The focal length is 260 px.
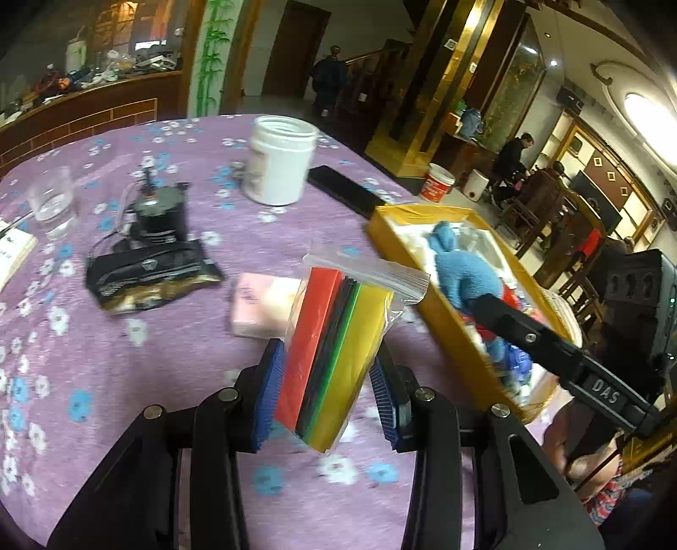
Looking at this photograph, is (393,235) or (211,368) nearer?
(211,368)

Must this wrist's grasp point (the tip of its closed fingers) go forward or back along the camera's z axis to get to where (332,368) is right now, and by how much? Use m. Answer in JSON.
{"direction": "back", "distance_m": 0.027}

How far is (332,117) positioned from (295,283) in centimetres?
338.1

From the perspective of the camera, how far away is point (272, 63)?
340.3 centimetres

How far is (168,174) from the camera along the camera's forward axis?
32.6cm

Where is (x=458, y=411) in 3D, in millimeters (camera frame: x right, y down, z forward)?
(44, 45, 71)

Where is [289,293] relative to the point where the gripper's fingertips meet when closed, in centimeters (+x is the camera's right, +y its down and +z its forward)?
(-3.0, -2.2, 8.8)

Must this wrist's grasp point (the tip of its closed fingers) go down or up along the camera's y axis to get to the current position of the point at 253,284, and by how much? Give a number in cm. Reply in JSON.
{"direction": "up", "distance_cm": 2.9}

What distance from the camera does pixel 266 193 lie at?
1.066 feet

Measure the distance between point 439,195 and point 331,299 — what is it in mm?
2686

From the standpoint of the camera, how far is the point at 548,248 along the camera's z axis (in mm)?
2850

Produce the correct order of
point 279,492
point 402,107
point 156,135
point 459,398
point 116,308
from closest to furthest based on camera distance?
point 279,492 < point 116,308 < point 459,398 < point 156,135 < point 402,107

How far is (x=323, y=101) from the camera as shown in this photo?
2.78 metres

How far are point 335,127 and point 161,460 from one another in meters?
3.32

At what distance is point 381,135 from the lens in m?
2.05

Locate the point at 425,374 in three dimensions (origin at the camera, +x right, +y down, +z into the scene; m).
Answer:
(0.097, 0.094, 0.228)

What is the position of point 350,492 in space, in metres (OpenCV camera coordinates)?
(0.018, 0.154, 0.140)

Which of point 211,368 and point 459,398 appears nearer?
point 211,368

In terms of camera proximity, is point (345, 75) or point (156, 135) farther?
point (345, 75)

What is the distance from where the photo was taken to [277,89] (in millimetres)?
3893

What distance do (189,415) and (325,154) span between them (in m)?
0.53

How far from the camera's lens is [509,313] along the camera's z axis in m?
0.11

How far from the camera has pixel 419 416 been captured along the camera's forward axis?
0.228ft

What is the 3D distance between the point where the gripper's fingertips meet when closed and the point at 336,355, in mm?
27

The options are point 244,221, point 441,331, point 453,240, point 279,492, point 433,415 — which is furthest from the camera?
point 453,240

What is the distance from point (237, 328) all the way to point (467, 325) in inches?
9.17

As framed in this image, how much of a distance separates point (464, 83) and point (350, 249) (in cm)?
234.0
